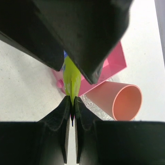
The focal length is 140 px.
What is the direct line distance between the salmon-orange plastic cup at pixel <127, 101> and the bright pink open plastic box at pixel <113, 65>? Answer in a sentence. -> In the real scene, the salmon-orange plastic cup at pixel <127, 101> and the bright pink open plastic box at pixel <113, 65> are separated by 10.5 centimetres, point to point.
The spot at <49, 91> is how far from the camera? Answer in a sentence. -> The spot at <49, 91> sits 33.8 centimetres from the camera.
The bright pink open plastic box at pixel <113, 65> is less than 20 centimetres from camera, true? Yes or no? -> No.
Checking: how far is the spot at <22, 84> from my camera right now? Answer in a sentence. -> Along the camera's viewing axis, the spot at <22, 84> is 30.2 centimetres out.
